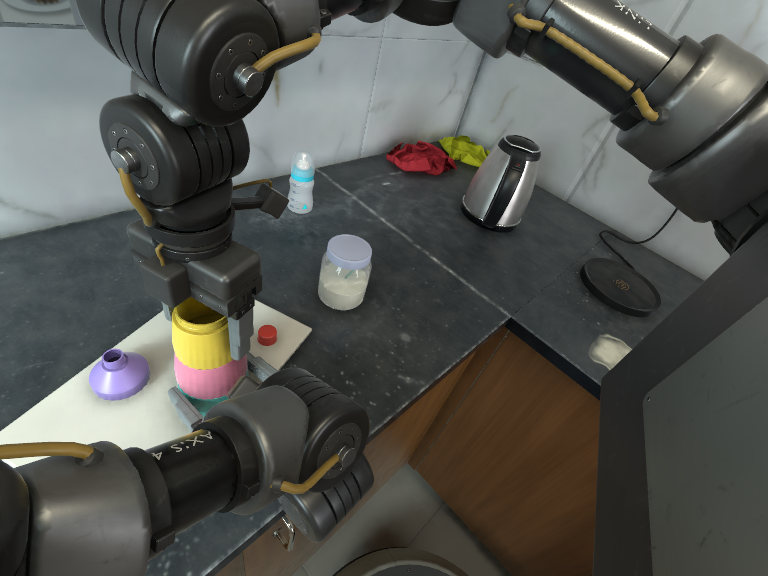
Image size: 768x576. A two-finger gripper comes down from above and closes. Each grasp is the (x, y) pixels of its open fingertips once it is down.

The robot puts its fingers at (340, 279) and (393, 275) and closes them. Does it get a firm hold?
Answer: No

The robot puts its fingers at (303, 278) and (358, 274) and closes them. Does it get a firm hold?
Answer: No

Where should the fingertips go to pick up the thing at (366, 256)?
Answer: [[320, 256], [374, 268]]

